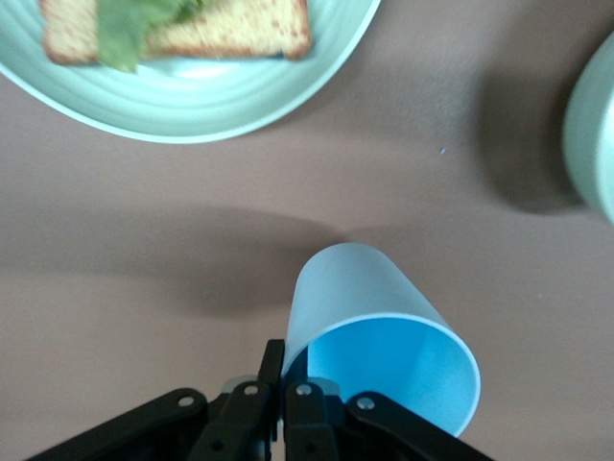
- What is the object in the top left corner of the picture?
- It is a mint green plate with a slice of bread and something leafy green on it.
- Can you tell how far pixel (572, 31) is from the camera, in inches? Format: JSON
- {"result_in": 7.5}
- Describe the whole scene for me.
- A black gripper is holding the edge of a light blue cup over a plain greyish-brown surface. A mint green plate with bread and a leafy green piece on it is at the top left, and part of another pale green item shows at the right edge. Soft shadows fall across the surface.
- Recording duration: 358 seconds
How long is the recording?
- The recording is 358 seconds long.
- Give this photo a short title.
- Gripper Holding a Light Blue Cup
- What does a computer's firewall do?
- Filters network traffic to block unwanted connections
